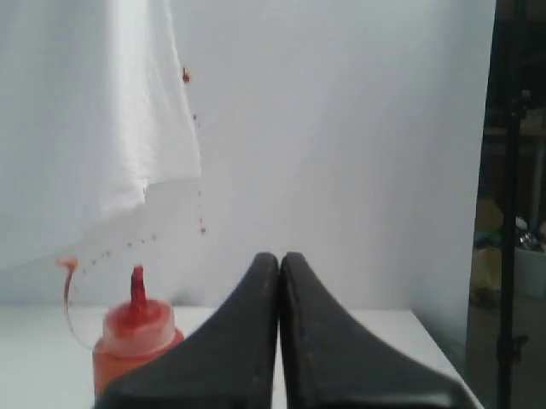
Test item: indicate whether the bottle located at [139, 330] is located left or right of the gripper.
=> Left.
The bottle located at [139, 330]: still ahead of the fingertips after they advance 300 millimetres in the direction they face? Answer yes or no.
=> No.
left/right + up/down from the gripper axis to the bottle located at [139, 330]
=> 98 millimetres left / 135 millimetres down.
